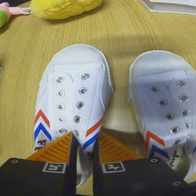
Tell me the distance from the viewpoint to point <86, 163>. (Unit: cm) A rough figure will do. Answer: Approximately 13 centimetres
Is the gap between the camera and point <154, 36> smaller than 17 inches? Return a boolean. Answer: True
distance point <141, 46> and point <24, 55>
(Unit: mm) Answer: Approximately 221 millimetres
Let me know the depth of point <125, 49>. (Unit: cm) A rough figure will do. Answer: Approximately 19 centimetres
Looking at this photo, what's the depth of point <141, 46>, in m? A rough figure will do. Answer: Approximately 0.19 metres
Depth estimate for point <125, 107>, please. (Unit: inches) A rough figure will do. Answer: Approximately 7 inches
